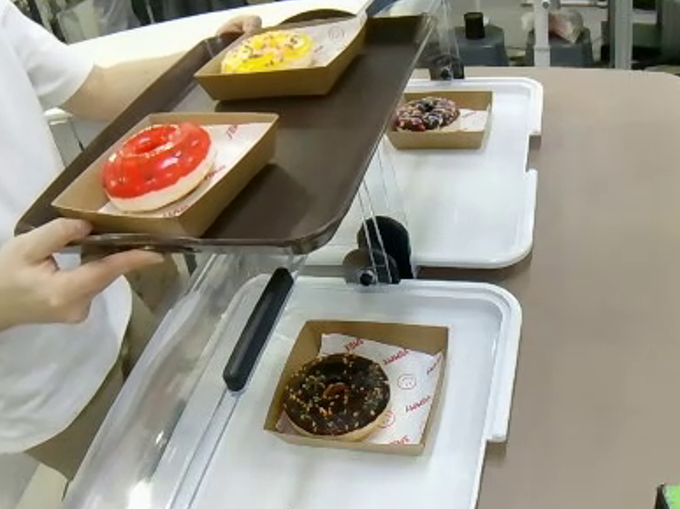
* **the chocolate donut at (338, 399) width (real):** 92 millimeters
